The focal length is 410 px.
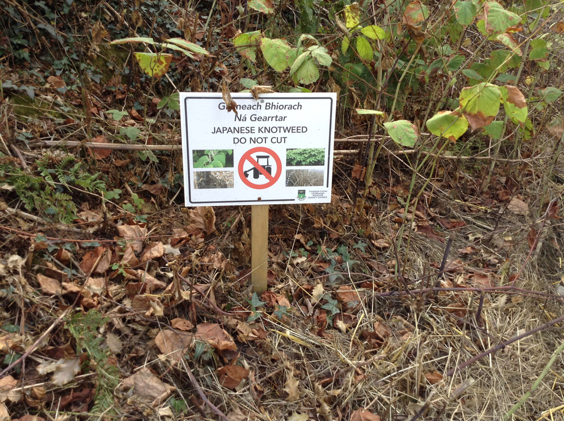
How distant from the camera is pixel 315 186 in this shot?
94.2 inches

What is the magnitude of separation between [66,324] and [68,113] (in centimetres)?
193

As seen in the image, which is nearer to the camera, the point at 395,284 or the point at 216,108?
the point at 216,108

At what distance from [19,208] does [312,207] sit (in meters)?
1.89

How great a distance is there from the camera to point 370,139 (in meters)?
2.95

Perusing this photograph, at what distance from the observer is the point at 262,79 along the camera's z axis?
3.16 metres

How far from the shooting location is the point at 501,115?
13.7 ft

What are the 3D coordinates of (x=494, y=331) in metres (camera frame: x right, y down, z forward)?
(1.29, 0.73, 2.46)

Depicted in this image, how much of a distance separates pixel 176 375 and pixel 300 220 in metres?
1.39

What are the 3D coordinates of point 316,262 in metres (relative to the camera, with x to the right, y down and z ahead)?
(0.24, 0.37, 2.83)

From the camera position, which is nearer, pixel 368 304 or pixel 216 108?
pixel 216 108

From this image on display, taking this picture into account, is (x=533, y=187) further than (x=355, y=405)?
Yes

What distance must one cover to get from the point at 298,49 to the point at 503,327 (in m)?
2.11

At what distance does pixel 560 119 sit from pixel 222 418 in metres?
3.19

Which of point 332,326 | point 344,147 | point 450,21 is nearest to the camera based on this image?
point 332,326

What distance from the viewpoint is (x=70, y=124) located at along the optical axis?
3.08 metres

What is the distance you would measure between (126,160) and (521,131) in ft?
11.1

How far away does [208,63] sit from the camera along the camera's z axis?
3.46 meters

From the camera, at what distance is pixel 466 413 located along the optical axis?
81.1 inches

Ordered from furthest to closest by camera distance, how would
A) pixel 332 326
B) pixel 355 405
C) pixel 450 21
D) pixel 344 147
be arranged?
1. pixel 344 147
2. pixel 450 21
3. pixel 332 326
4. pixel 355 405

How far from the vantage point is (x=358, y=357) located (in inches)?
87.0

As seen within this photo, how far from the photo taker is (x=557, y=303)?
9.18ft

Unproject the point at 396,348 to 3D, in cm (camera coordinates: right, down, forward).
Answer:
(64, 77, 227)
